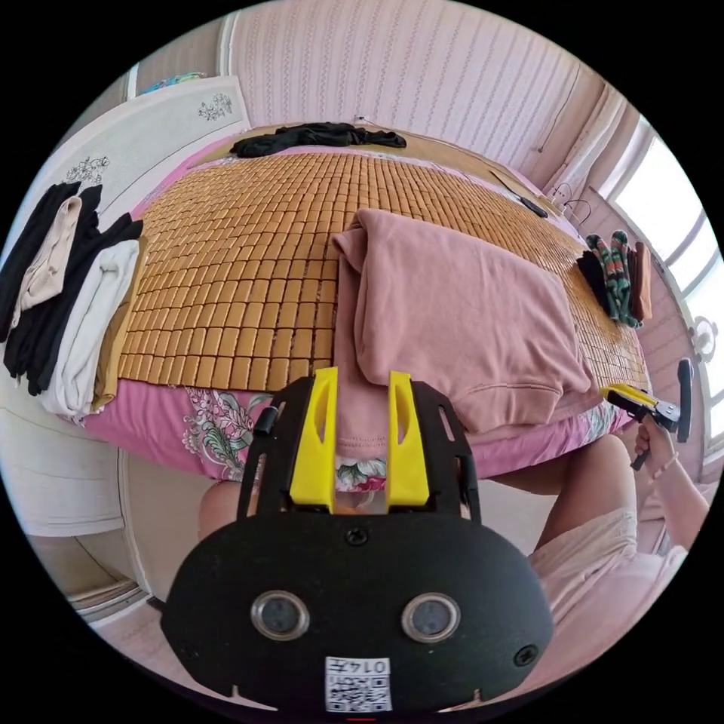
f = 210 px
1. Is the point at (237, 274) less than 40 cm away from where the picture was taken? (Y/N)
Y.
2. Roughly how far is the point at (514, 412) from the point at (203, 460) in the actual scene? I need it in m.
0.350 m.
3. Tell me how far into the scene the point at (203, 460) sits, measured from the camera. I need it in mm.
173 mm.
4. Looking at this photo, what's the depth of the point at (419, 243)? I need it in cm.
22.4 cm.
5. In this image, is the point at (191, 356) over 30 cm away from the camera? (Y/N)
N.
